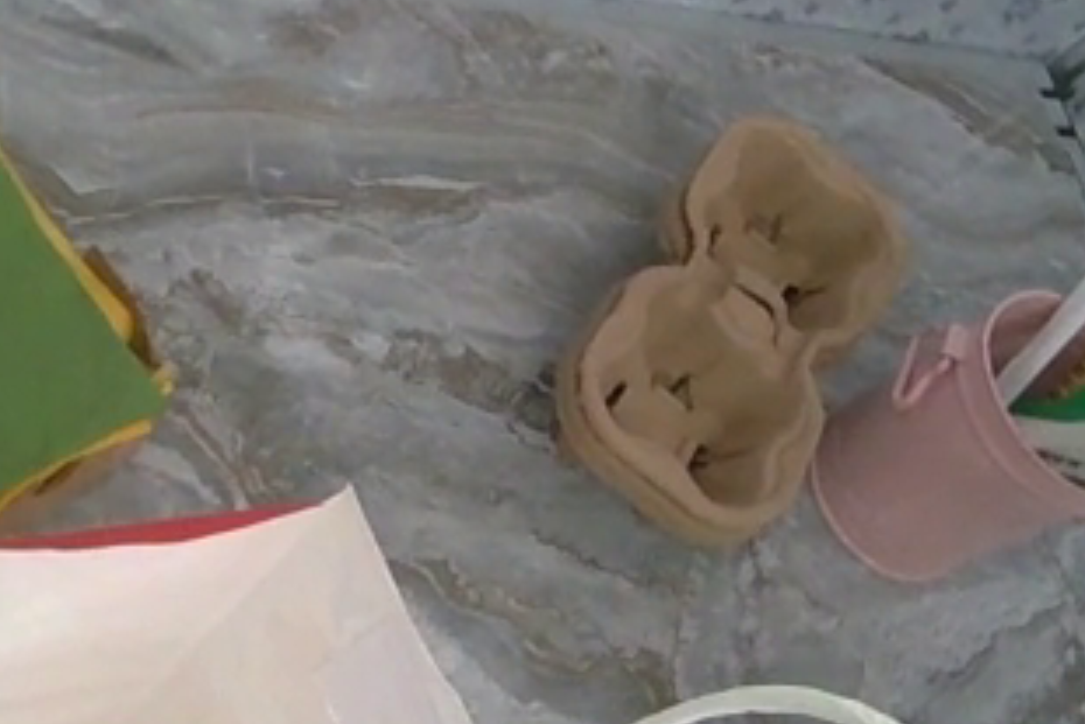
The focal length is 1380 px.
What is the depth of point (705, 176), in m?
0.618
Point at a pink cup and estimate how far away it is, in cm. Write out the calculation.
Location: (929, 480)
Opposite edges: (915, 342), (996, 550)
Size in pixels = √((996 - 915)² + (550 - 342)²) = 223 px
Physical size ≈ 9.7 cm
Distance from the camera = focal length · physical size / size in pixels = 1380 · 9.7 / 223 = 60.0 cm
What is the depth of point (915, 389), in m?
0.579
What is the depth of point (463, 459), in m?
0.576
